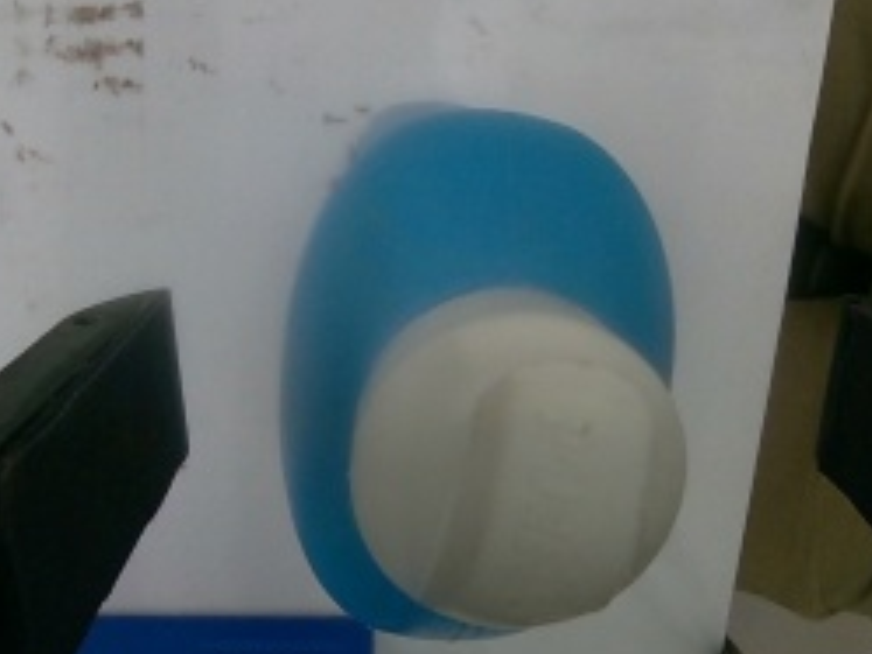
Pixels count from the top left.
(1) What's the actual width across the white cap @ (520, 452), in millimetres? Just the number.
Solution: 31
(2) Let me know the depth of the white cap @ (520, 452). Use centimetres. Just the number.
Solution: 6.3
